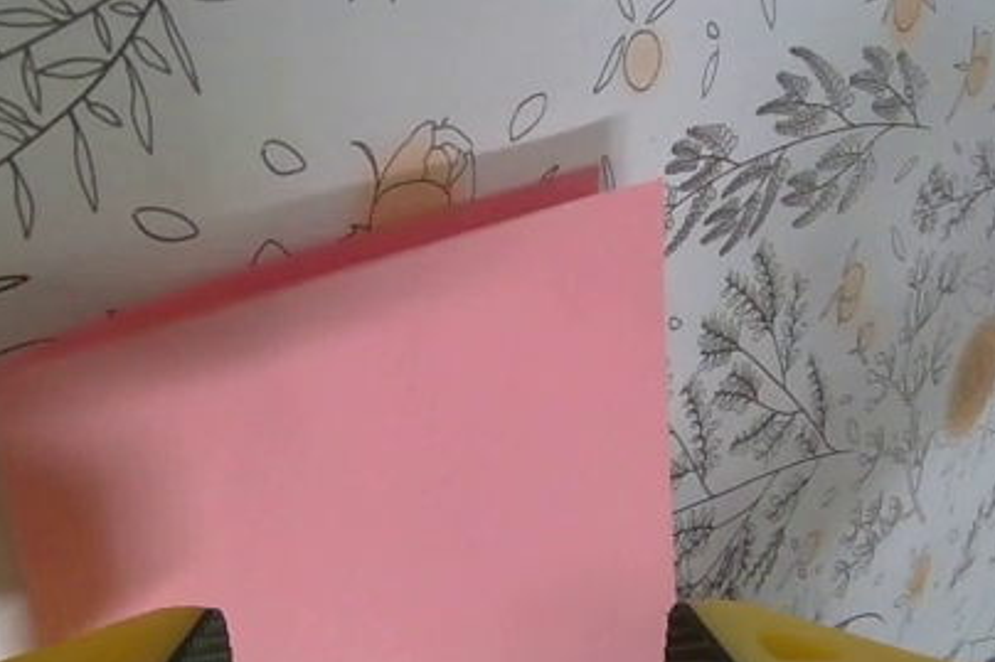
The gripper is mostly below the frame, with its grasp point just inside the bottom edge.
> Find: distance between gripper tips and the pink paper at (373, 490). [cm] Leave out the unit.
2.0
